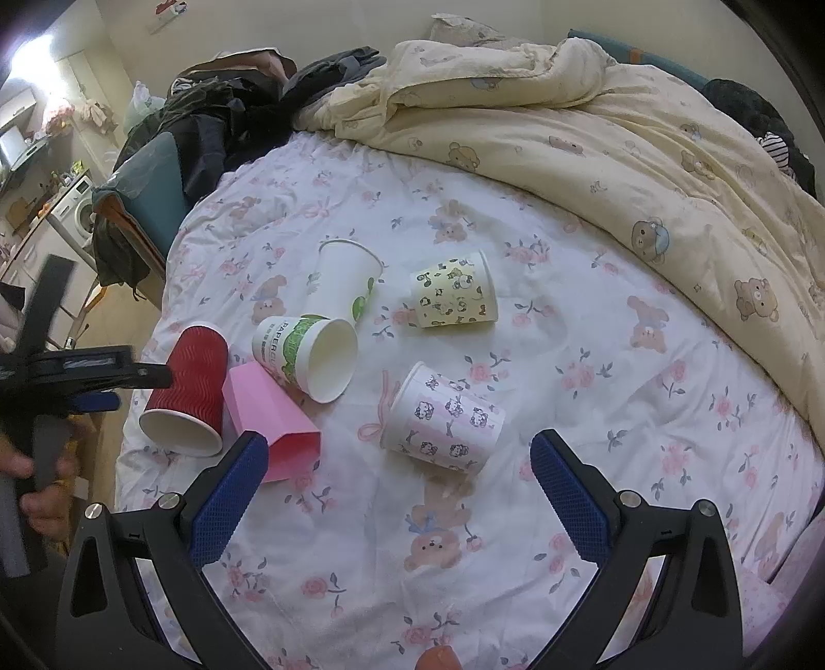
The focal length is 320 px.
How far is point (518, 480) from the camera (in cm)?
21.6
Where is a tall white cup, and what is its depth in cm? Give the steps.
Location: (345, 275)
Edge pixels: (314, 272), (372, 289)
Apparent size = sqrt((372 - 314)^2 + (289 - 272)^2) = 60 px
Actual size ≈ 5.9 cm
Depth = focal length * actual size / apparent size = 320 * 5.9 / 60 = 31.5 cm
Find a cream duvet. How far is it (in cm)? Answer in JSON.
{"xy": [592, 129], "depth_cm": 35.0}
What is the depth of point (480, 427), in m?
0.195
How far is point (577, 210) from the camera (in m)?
0.321
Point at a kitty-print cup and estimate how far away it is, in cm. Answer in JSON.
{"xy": [445, 418], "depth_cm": 19.7}
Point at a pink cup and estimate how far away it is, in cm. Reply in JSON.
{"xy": [271, 420], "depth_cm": 21.9}
